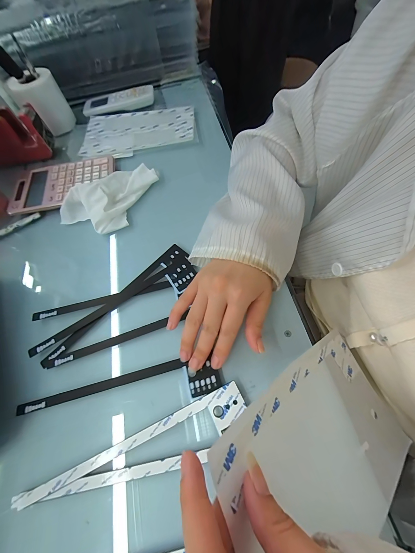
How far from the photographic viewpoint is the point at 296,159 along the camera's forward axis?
0.304m

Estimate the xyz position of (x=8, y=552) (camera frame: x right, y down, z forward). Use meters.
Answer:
(-0.174, 0.241, 0.200)

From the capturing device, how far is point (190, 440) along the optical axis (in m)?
0.225

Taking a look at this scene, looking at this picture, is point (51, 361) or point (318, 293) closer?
point (51, 361)

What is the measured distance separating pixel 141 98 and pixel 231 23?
0.667 metres

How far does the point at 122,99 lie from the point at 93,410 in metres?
0.593

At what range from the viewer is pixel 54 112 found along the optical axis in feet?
1.566

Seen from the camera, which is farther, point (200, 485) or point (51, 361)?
point (51, 361)

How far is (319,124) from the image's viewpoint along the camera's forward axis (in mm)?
260

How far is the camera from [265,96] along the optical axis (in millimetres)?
1122

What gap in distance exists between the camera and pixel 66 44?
48.9 centimetres

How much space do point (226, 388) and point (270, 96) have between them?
1387mm

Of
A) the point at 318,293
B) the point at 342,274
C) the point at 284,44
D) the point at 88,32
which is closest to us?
the point at 342,274

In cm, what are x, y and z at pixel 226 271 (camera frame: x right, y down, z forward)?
(1.9, -0.5, 23.4)

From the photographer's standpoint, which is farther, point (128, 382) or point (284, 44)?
point (284, 44)

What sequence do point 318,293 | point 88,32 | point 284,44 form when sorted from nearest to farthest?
point 318,293 → point 88,32 → point 284,44

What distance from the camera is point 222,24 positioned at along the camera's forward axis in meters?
0.836

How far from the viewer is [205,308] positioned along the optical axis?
0.770 feet

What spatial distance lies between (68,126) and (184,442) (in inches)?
24.98

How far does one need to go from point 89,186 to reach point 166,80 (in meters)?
0.386

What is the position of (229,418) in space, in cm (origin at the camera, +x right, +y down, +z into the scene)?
(2.2, 14.1, 22.7)

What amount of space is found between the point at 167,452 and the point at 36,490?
4.91 inches

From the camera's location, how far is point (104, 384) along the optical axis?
0.254 metres
